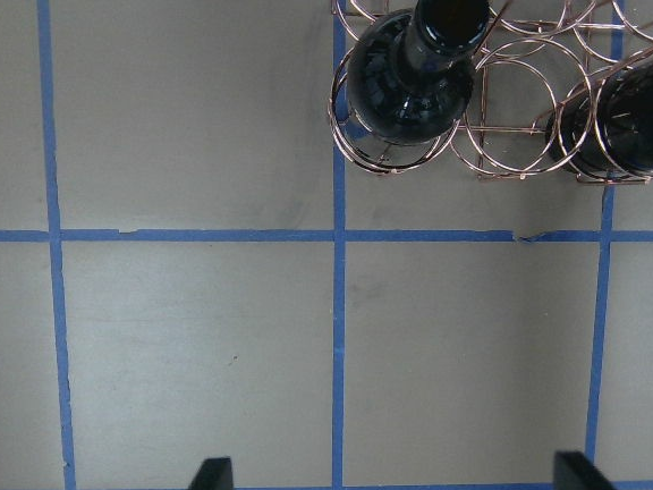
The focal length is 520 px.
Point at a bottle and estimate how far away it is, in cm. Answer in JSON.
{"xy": [409, 70], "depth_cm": 25.0}
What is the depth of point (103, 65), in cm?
43.3
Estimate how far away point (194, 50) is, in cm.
43.5
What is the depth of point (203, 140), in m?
0.444
